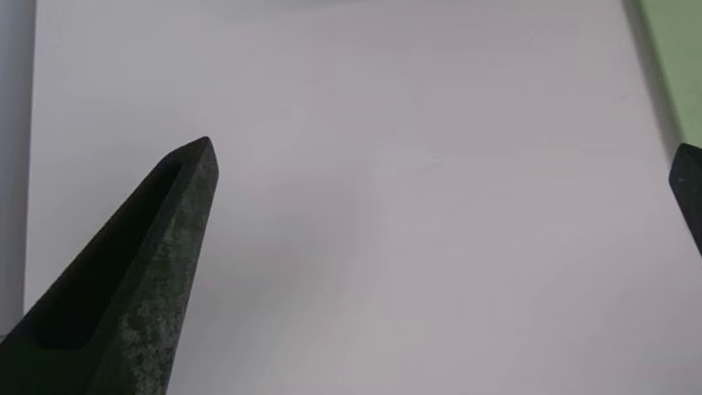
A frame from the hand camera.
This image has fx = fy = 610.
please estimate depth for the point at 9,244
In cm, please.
Roughly 45.8cm.
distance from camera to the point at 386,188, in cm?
Roughly 38.5cm.
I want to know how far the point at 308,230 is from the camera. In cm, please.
Roughly 38.9cm.
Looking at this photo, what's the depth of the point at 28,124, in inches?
Roughly 19.0in.
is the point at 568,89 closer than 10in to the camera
No.
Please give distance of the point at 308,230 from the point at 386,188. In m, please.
Roughly 0.056m.
